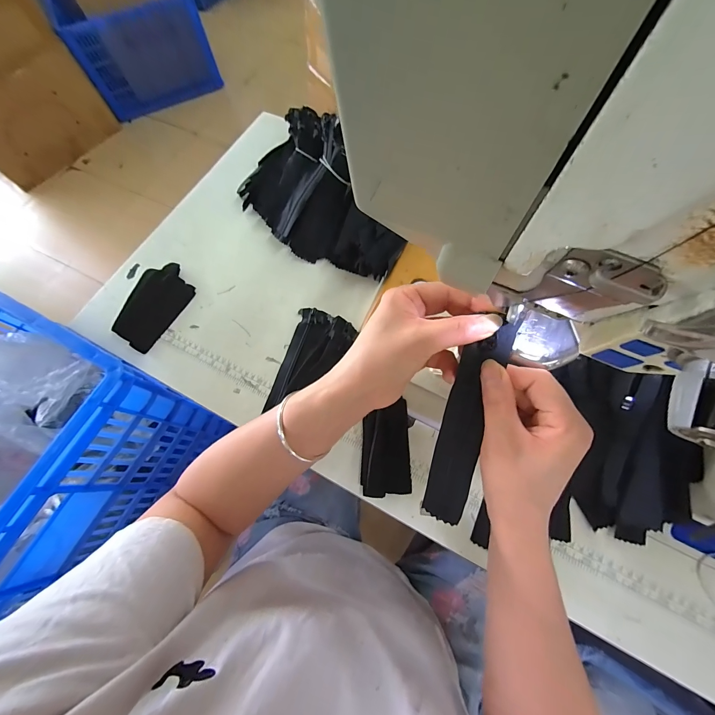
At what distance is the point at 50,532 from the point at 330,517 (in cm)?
39.2

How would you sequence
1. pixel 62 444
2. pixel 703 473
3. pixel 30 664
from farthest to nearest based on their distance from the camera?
pixel 62 444 > pixel 703 473 > pixel 30 664

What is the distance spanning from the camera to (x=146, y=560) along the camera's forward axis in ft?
0.761

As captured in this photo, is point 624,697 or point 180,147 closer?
point 624,697

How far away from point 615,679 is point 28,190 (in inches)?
116.02

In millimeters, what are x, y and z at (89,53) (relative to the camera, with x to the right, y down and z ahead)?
(-1369, -1553, 1596)

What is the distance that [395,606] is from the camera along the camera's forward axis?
399mm

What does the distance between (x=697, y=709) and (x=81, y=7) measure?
309.8cm

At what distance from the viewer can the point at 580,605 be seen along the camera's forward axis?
1.091 ft

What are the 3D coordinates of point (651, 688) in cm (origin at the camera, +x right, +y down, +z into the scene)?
(41.8, 47.0, 44.4)

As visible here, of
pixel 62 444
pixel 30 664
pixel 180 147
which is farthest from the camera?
pixel 180 147

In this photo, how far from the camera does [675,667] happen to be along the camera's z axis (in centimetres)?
31.1

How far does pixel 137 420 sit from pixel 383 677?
0.465 m

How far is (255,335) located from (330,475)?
0.232 m

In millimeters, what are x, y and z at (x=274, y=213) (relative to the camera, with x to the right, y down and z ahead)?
(-135, -233, 505)

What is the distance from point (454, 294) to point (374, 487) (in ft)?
0.795

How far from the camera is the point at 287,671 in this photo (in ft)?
0.695

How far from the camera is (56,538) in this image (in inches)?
17.06

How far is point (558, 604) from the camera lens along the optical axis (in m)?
0.241

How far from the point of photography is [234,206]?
1.845 feet

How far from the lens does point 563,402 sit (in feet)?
0.676

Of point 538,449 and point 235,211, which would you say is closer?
point 538,449

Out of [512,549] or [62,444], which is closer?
[512,549]
